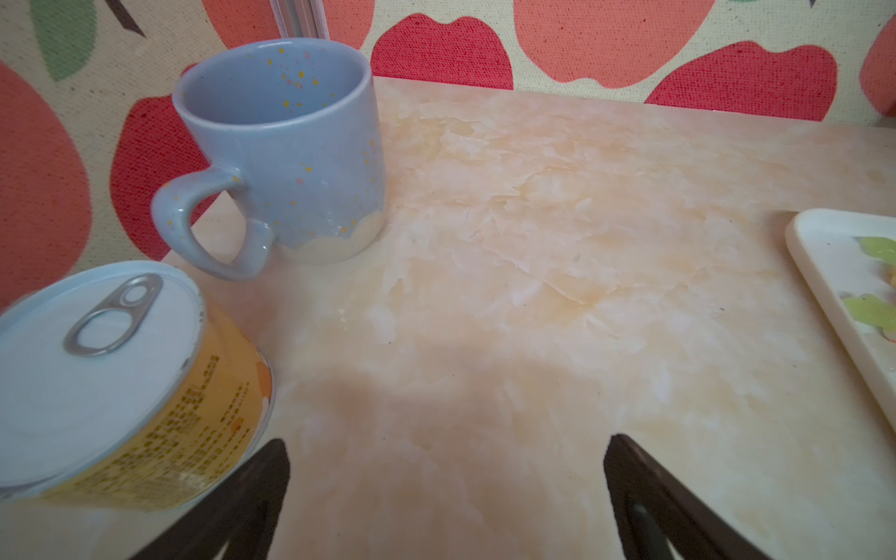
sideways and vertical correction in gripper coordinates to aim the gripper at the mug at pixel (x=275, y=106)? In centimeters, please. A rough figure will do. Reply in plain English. To line the gripper up with the mug at pixel (x=275, y=106) in its own frame, it should move 10 cm left and 9 cm up.
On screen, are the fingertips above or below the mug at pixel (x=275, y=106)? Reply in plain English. The fingertips appear below the mug at pixel (x=275, y=106) in the photo.
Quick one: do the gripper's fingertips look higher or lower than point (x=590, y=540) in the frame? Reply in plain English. In the frame, the gripper's fingertips appear higher than point (x=590, y=540).
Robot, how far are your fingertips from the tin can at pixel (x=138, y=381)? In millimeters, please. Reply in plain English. The gap from the gripper tips to the tin can at pixel (x=138, y=381) is around 100 mm.
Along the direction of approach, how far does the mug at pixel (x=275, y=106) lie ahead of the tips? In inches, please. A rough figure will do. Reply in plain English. For the fingertips to be even with the mug at pixel (x=275, y=106), the arm must advance 6 in.
